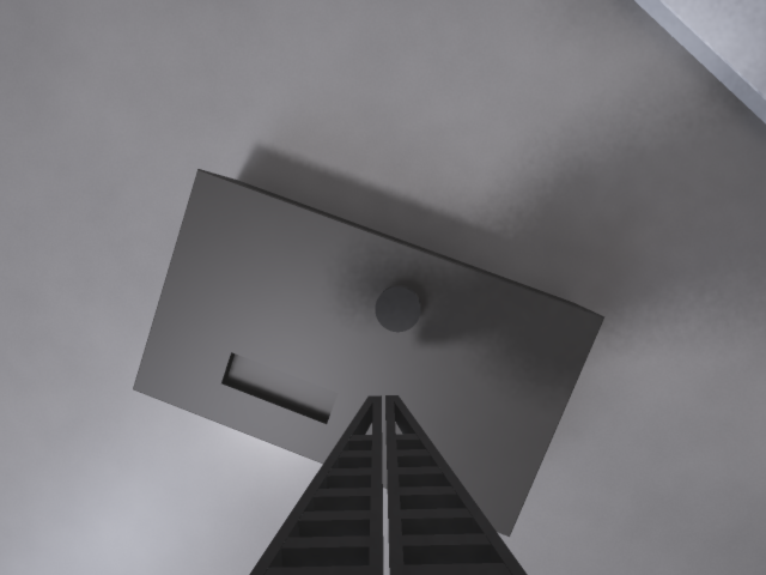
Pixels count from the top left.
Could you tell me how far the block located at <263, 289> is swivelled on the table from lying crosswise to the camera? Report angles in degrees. 20 degrees
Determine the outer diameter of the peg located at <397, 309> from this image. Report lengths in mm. 15 millimeters
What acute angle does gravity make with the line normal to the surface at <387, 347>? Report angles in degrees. 0 degrees
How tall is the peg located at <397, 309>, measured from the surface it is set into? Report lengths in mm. 6 millimeters
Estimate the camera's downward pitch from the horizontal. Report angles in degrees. 82 degrees
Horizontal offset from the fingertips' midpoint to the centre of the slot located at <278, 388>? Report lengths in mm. 40 millimeters
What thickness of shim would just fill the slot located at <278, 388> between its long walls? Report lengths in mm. 12 millimeters
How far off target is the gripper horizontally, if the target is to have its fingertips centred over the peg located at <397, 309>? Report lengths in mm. 22 millimeters
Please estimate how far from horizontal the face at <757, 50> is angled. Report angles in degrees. 0 degrees
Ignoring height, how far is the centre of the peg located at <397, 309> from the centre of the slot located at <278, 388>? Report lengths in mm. 51 millimeters
